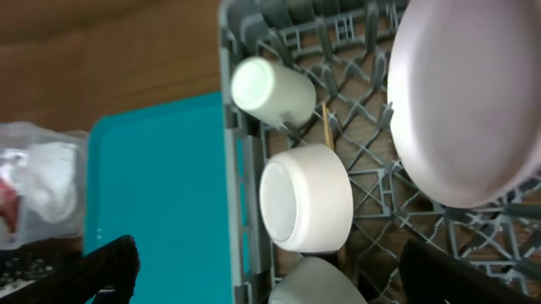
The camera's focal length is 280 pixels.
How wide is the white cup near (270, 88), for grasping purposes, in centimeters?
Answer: Looks like 6 cm.
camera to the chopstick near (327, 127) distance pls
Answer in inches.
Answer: Maybe 13 in.
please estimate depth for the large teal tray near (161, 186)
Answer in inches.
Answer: Roughly 17 in from the viewpoint.
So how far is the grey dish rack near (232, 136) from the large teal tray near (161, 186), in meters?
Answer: About 0.20 m, straight-line.
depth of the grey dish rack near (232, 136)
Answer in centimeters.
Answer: I'd say 30 cm.
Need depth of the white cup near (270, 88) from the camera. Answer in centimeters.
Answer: Somewhere near 28 cm.
